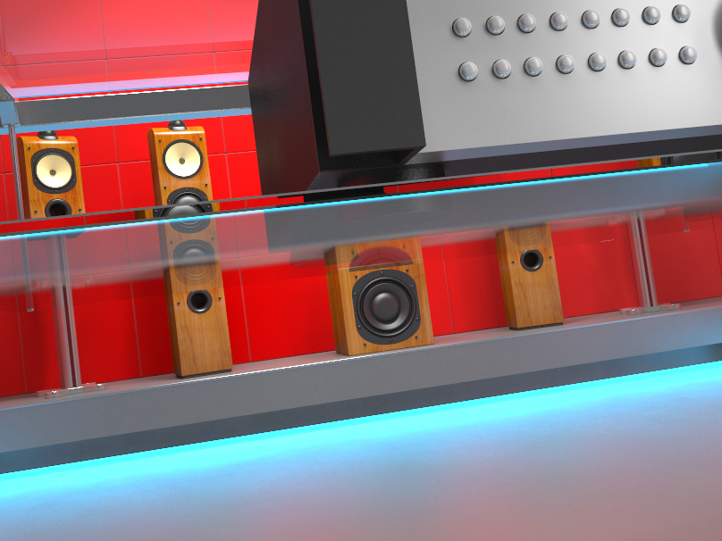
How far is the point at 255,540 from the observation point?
1607 millimetres

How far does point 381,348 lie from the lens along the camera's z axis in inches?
127

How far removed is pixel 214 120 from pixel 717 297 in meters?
2.71

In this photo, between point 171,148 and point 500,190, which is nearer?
point 500,190

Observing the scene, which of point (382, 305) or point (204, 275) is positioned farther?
point (382, 305)

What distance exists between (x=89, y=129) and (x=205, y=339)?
124cm

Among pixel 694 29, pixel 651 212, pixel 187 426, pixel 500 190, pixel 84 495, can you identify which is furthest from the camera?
pixel 187 426

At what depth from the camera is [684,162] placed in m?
0.30

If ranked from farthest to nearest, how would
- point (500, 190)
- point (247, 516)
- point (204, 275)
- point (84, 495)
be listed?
point (84, 495) > point (247, 516) > point (204, 275) > point (500, 190)

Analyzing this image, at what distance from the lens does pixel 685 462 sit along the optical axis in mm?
1780

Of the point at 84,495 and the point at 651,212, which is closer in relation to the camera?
the point at 651,212

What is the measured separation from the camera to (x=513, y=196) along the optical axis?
0.33 metres

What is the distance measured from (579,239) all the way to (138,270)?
458 mm

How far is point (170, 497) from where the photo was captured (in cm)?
213

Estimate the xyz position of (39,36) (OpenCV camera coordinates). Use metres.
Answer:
(-0.26, -0.19, 0.63)

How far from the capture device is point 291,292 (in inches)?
149

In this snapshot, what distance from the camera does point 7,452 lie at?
2958 millimetres

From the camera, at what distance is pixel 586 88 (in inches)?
13.2

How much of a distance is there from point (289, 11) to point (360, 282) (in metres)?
2.86

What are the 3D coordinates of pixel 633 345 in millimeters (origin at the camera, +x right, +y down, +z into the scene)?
(1108, 306, 3225)

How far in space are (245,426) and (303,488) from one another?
3.74 feet

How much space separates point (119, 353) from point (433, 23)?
3518mm

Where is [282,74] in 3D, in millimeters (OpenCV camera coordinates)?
(-41, -104, 417)
